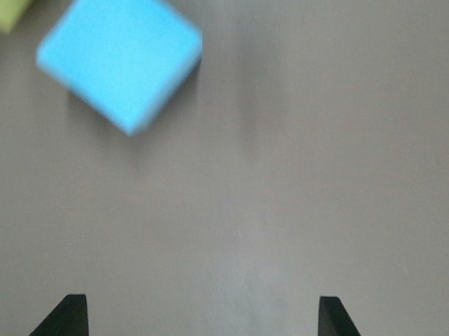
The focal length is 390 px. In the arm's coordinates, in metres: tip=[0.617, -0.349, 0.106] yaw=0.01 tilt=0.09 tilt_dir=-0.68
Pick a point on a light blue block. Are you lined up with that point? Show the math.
Light blue block: pixel (121, 49)
Spot straight below the gripper: (202, 236)
Error right in the picture ≈ -0.037 m
Error up in the picture ≈ 0.117 m
Picture right, in the arm's axes = (cos(yaw), sin(yaw)) = (cos(0.01), sin(0.01)) = (1.000, 0.010)
Picture up, in the arm's axes = (-sin(yaw), cos(yaw)) = (-0.010, 1.000)
Move = error right · picture right + error up · picture up = -0.037 · (1.000, 0.010) + 0.117 · (-0.010, 1.000) = (-0.038, 0.117) m
New position = tip + move = (0.617, -0.349) + (-0.038, 0.117) = (0.579, -0.232) m
Length of the move = √((-0.038)² + 0.117²) = 0.123 m
Lined up (within 0.02 m)? 0.123 ≥ 0.02, so no
